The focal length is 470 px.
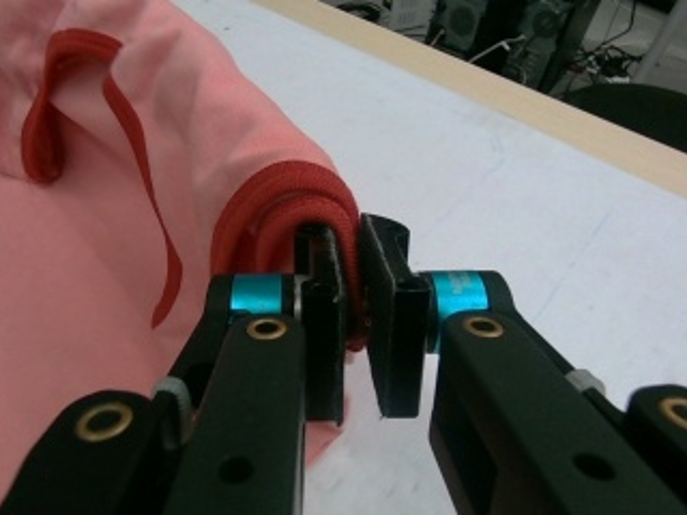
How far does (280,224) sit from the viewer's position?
105mm

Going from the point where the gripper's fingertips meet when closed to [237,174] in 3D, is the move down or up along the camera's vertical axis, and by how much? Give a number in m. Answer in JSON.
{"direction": "up", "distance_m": 0.028}

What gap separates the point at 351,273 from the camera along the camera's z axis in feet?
0.329

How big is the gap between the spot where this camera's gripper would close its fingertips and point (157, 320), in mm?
134

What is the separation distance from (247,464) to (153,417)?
0.049 ft

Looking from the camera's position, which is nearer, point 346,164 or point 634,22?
point 346,164

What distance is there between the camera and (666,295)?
25.7 cm

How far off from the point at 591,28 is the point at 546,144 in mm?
1882

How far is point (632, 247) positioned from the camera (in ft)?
0.911

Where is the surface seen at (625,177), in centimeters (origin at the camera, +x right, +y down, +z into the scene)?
(18.3, -5.3, 32.0)

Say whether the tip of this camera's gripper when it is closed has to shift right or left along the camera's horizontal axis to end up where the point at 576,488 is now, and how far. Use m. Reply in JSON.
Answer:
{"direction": "right", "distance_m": 0.024}

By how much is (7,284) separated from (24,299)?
0.62 inches

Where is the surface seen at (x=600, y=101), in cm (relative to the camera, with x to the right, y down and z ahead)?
(43.3, -26.5, 83.0)

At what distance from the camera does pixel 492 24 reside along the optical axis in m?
1.500

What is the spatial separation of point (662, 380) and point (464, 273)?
187 mm

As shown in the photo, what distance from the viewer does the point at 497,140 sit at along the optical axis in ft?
1.101

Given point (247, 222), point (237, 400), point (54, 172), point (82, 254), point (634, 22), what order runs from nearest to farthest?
point (237, 400) → point (247, 222) → point (82, 254) → point (54, 172) → point (634, 22)

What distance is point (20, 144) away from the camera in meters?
0.248

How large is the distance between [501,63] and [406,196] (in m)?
1.521

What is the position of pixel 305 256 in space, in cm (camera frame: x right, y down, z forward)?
(-0.8, 0.0, 10.1)

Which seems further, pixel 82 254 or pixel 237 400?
pixel 82 254

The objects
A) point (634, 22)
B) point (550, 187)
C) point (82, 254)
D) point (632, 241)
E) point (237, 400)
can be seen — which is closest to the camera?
point (237, 400)

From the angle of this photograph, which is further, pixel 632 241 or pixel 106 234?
pixel 632 241

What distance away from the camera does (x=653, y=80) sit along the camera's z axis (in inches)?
69.50

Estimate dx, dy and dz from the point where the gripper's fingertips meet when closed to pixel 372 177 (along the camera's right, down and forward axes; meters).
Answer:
(0.019, -0.058, 0.187)

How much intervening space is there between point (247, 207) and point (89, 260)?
0.559ft

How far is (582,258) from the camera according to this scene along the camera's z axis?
0.882 ft
